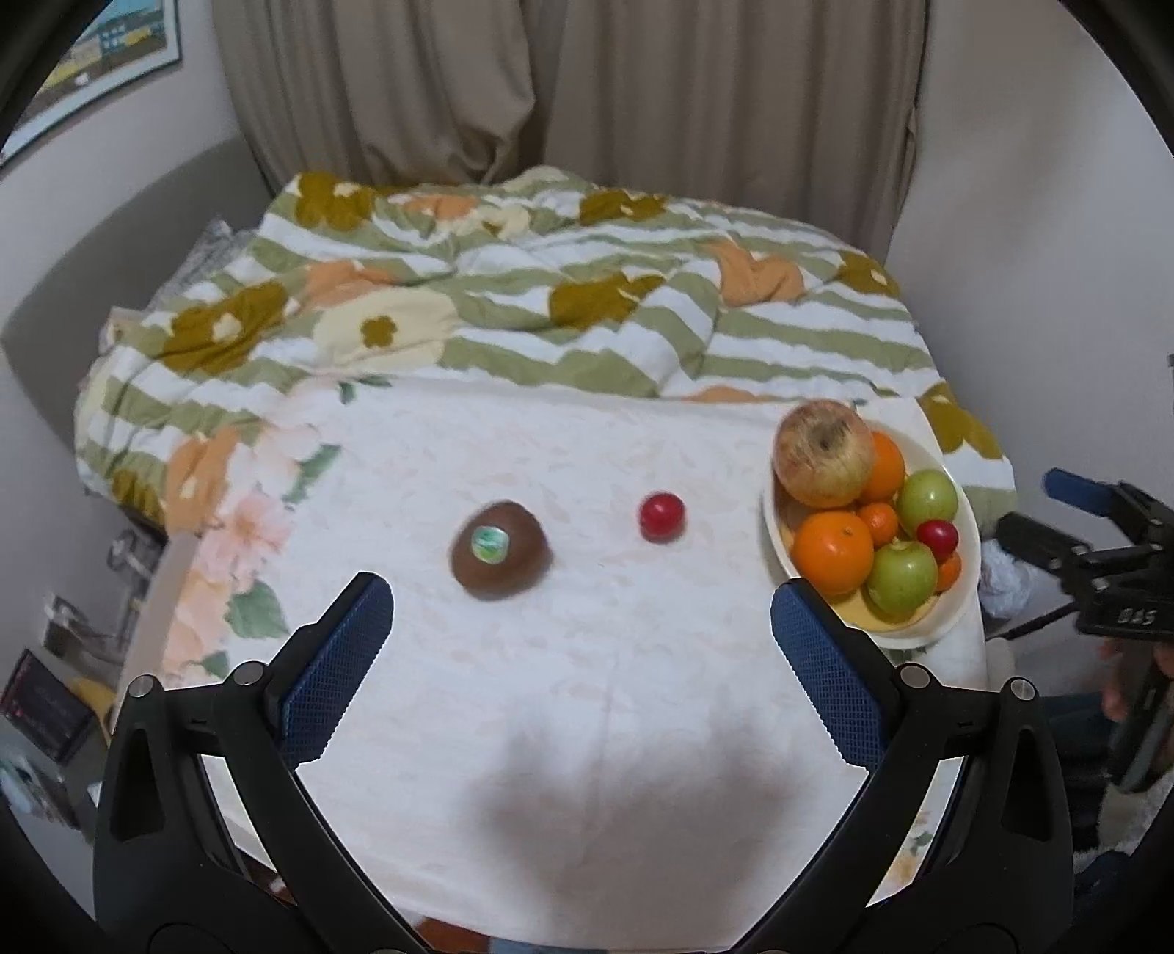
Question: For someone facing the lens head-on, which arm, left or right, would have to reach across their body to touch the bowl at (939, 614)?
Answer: right

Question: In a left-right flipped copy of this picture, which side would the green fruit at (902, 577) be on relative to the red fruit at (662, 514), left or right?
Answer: left

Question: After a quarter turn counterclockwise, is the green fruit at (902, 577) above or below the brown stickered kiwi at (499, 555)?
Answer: above

